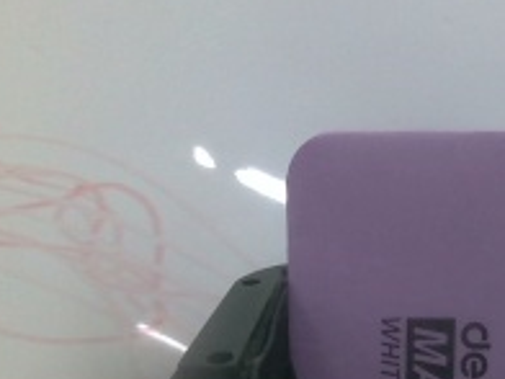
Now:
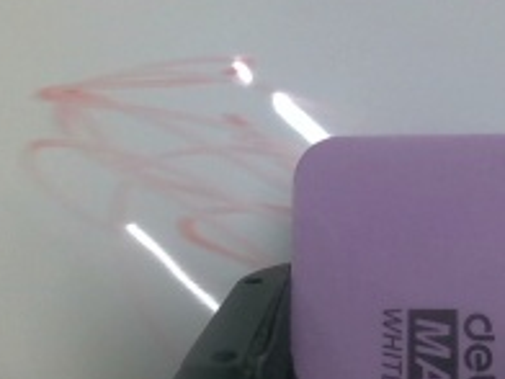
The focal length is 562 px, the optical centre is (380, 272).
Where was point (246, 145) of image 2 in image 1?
[0, 175]
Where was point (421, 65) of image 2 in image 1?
[100, 94]
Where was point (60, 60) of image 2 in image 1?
out of view
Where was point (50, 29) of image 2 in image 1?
out of view
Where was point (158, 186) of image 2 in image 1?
out of view
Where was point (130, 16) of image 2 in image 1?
out of view
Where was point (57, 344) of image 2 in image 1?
out of view
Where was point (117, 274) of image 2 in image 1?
out of view
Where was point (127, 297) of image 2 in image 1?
out of view
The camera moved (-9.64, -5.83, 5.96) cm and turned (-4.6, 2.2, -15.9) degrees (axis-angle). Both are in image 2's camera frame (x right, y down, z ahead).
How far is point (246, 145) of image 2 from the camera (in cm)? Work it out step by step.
In image 1: (0, 175)
Lens distortion: small
Corrected for the turn = (0, 175) rotated by (4.6, -2.2, 15.9) degrees = (8, 15)
Parallax in x = 8 - 246 = -238 px
Pixels from centre = 8 - 380 = -372 px
Depth = (focal length * move right - pixels from centre * move ahead) / parallax = (562 * (-9.64) - (-372) * 5.96) / (-238) = (-5417.68 - (-2217.12)) / (-238) = -3200.56 / (-238) = 13.4 cm
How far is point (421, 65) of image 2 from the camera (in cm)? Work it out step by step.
In image 1: (100, 94)
Lens distortion: small
Corrected for the turn = (100, 94) rotated by (4.6, -2.2, 15.9) degrees = (132, -38)
Parallax in x = 132 - 421 = -289 px
Pixels from centre = 132 - 380 = -248 px
Depth = (focal length * move right - pixels from centre * move ahead) / parallax = (562 * (-9.64) - (-248) * 5.96) / (-289) = (-5417.68 - (-1478.08)) / (-289) = -3939.6 / (-289) = 13.6 cm
